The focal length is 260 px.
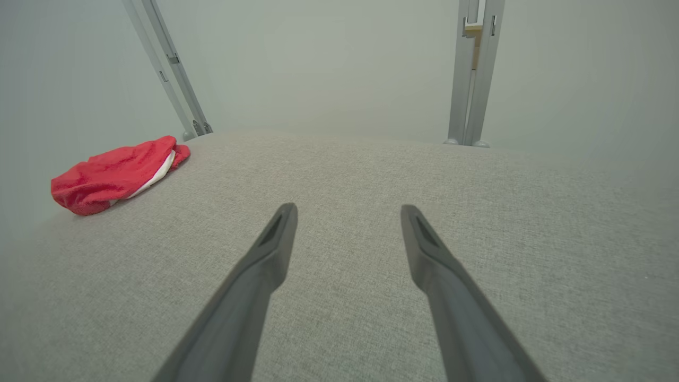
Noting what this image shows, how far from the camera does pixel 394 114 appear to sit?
702mm

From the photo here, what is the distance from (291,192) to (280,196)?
0.01 meters

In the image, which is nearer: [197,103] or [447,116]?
[447,116]

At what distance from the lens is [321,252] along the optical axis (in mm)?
232

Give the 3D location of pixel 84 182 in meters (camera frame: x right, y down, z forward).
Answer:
(-0.370, -0.011, 0.369)

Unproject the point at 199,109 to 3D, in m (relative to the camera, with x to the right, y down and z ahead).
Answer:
(-0.568, -0.329, 1.064)

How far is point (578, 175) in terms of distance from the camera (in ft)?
0.91

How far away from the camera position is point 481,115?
1.988ft

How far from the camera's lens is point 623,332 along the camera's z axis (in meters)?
0.15

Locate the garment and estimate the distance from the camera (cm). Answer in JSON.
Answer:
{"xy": [114, 174], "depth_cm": 38.4}

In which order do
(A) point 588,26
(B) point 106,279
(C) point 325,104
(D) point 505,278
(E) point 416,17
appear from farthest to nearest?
(C) point 325,104 > (E) point 416,17 > (A) point 588,26 > (B) point 106,279 > (D) point 505,278

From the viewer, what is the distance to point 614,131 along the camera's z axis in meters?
0.50

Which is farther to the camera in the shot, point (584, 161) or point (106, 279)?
point (584, 161)

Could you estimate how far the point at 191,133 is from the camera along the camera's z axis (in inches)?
39.99

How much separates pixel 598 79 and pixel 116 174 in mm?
842

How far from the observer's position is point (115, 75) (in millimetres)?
770

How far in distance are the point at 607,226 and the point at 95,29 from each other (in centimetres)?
114.6

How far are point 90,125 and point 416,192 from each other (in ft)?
3.11
